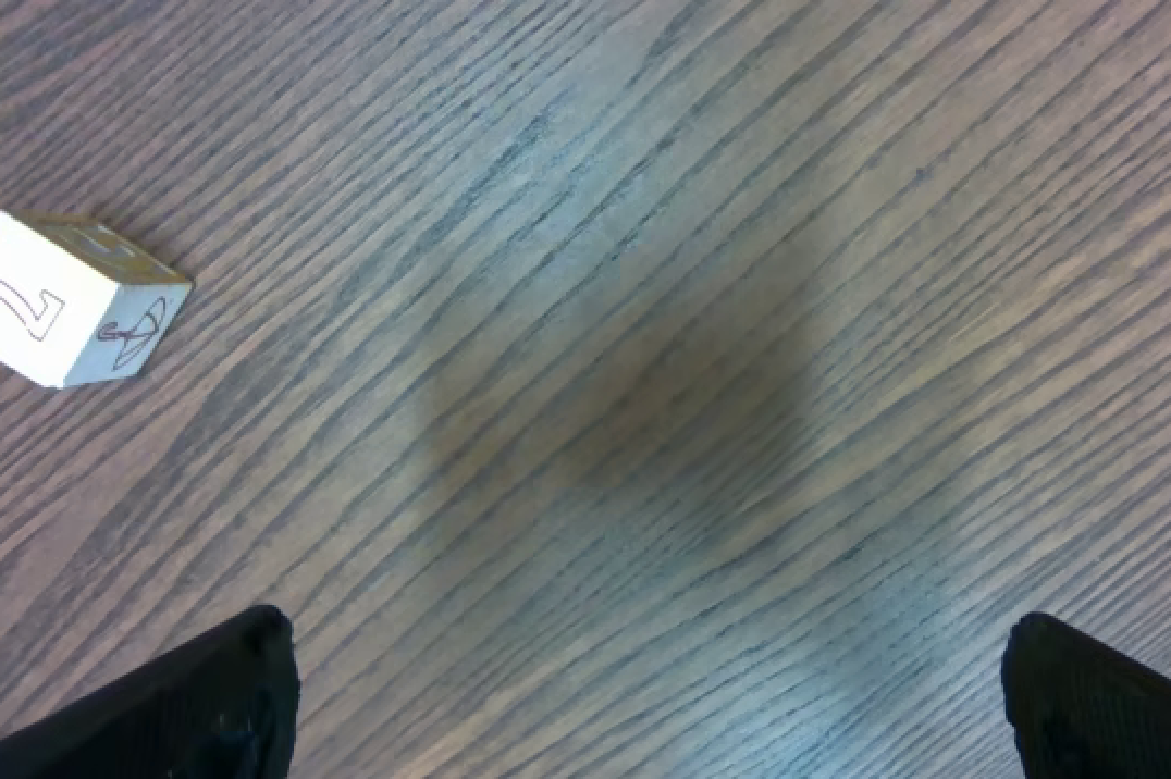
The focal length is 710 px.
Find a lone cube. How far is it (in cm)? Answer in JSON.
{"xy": [75, 301], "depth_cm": 15.8}
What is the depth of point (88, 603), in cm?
19.9
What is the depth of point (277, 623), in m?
0.091
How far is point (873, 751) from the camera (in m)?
0.217
